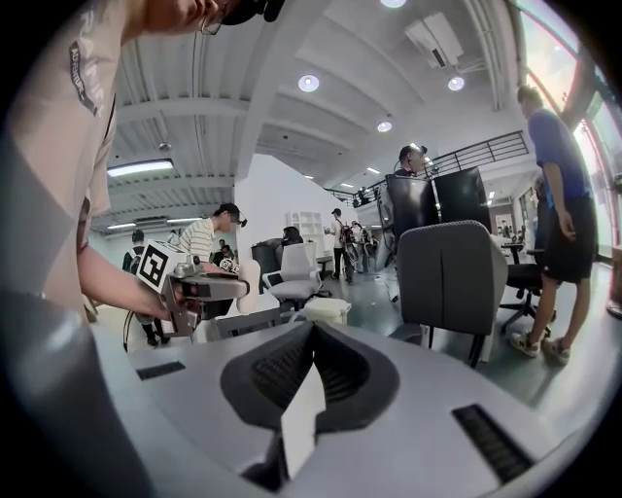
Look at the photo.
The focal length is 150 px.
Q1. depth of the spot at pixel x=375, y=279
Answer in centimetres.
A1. roughly 315.1 centimetres

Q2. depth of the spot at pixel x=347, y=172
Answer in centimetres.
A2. roughly 721.0 centimetres

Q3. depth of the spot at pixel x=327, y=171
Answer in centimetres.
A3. roughly 795.1 centimetres

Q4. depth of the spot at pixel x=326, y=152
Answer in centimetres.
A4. roughly 660.5 centimetres

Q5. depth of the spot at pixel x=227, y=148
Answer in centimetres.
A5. roughly 189.9 centimetres

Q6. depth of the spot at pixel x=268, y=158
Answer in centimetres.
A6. roughly 354.3 centimetres

